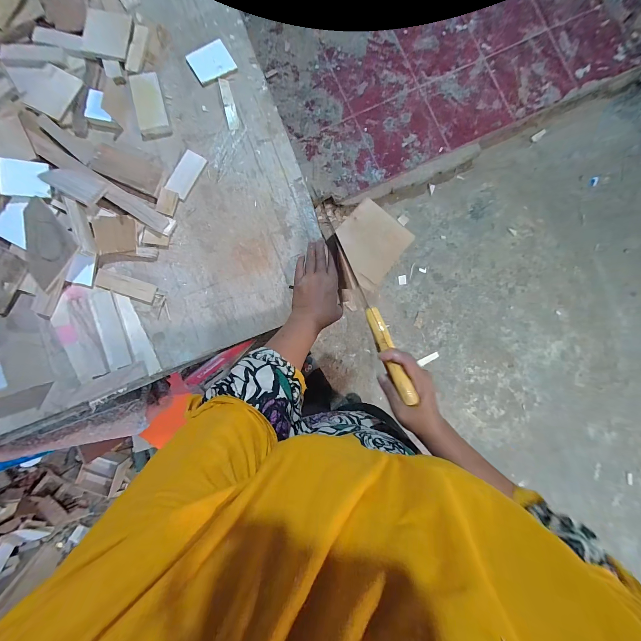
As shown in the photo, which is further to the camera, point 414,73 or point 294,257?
point 414,73

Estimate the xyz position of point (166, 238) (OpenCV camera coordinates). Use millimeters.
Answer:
(-278, -148, 499)

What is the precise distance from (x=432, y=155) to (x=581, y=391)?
47.48 inches

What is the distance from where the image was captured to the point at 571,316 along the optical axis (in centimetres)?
120.6

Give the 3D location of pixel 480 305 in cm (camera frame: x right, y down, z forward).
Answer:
(70.5, -6.6, 121.3)

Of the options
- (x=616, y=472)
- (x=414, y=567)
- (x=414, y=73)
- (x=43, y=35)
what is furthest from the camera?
(x=616, y=472)

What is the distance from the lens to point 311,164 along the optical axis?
109.6 centimetres

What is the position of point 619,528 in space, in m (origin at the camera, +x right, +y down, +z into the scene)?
(1.329, 0.925, 1.224)

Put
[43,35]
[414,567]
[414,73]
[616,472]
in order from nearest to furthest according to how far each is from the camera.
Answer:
[414,567]
[43,35]
[414,73]
[616,472]

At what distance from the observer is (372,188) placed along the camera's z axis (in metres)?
1.112

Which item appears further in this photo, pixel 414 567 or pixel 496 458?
pixel 496 458

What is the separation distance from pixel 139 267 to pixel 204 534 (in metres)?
0.482

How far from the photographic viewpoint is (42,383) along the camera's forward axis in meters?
0.470

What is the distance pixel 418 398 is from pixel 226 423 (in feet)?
0.774

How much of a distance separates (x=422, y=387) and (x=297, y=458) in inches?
7.65

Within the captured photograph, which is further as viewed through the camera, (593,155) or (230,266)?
(593,155)

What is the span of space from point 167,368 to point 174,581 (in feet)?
1.375

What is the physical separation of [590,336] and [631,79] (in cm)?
107.8

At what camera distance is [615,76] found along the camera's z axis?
1.133m

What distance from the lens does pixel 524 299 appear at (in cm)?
120.8

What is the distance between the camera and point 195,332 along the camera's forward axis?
50.2 cm

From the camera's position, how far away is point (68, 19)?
0.489 m

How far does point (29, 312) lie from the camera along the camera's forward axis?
0.480m
